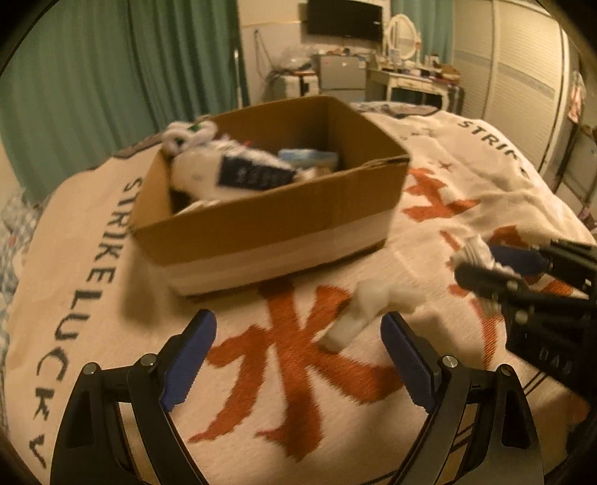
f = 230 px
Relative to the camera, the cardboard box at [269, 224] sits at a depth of 15cm.
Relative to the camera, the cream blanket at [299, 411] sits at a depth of 14cm.
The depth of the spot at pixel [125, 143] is 111cm.
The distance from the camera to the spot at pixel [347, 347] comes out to 17cm.
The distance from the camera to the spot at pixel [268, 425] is 13cm.
